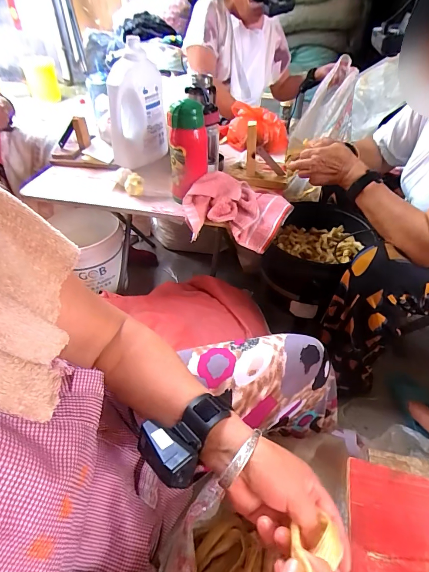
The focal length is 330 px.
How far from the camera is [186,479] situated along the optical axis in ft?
0.959

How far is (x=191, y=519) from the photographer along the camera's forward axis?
383 millimetres

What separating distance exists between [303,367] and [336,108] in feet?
3.587

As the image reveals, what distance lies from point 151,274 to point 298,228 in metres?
0.628

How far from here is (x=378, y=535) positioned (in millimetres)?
338

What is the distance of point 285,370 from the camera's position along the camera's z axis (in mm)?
482

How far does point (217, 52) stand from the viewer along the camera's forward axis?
1171 millimetres

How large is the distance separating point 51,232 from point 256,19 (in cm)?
125.4

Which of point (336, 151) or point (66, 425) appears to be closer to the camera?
point (66, 425)

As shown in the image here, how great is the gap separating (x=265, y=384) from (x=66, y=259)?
12.65 inches

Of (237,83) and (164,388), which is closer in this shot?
(164,388)

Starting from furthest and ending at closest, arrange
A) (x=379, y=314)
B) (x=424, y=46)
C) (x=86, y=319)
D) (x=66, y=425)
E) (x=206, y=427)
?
1. (x=424, y=46)
2. (x=379, y=314)
3. (x=86, y=319)
4. (x=206, y=427)
5. (x=66, y=425)

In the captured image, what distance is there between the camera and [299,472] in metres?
0.310

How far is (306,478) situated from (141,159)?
2.615ft

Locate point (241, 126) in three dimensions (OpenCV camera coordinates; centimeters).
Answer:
(7.9, -46.4, 97.5)

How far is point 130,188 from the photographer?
2.524 ft

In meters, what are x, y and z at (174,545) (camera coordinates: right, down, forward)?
(-0.044, 0.288, 0.372)

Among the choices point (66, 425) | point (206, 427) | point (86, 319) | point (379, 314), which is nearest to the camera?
point (66, 425)

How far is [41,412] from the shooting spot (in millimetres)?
234

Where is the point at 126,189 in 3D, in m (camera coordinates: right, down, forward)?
(-0.205, -0.226, 0.780)

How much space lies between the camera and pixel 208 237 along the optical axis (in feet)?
4.391

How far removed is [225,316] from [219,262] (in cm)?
55.2

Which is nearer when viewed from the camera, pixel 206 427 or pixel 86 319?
pixel 206 427
